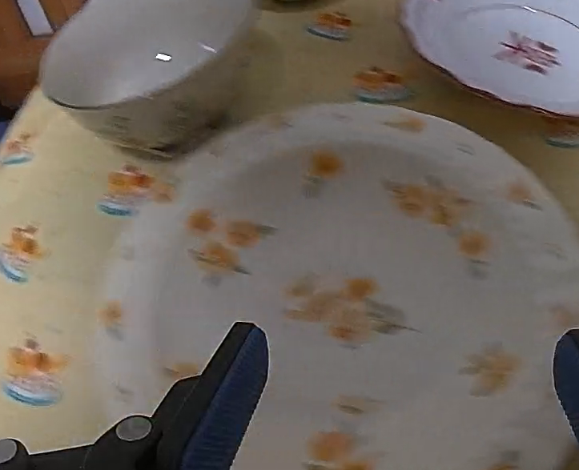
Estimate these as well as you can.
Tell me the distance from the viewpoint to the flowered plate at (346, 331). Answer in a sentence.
I'd say 20.8 cm.
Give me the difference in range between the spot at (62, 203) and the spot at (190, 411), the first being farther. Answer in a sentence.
Depth difference is 19.7 cm.
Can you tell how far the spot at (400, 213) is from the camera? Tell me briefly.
Approximately 22.7 cm.
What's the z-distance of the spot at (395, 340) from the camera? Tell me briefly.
About 20.2 cm from the camera.
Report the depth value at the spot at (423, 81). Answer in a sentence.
It's roughly 28.9 cm from the lens.
